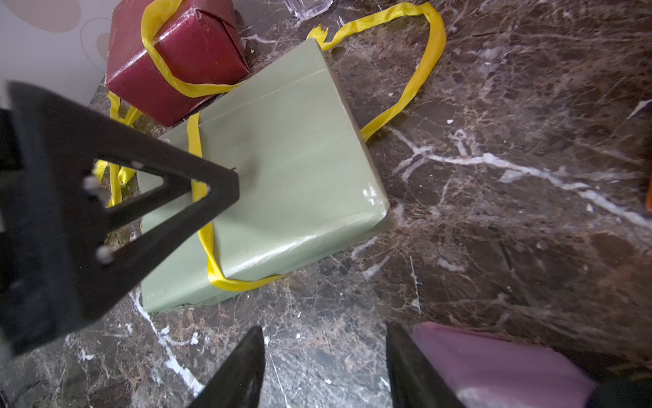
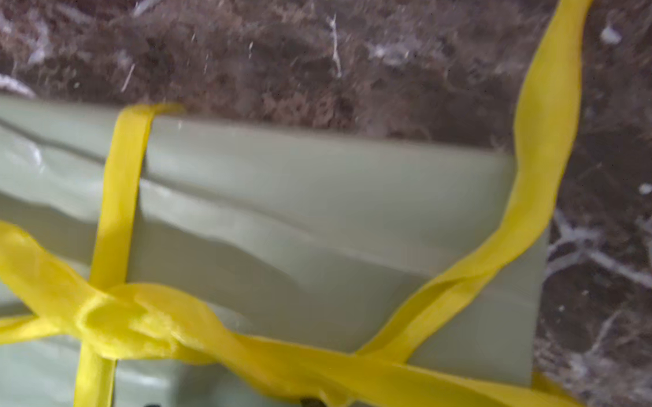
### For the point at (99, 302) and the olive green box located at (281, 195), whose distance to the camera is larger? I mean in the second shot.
the olive green box located at (281, 195)

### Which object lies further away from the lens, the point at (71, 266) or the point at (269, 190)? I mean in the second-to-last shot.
the point at (269, 190)

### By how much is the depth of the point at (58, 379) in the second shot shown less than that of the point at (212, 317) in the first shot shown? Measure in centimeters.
11.5 cm

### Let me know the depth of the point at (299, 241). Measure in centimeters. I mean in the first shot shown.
around 12.8 cm

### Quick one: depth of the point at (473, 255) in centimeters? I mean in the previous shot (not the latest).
around 15.1 cm

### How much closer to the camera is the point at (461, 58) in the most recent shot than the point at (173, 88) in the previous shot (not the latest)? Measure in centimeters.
8.9 cm

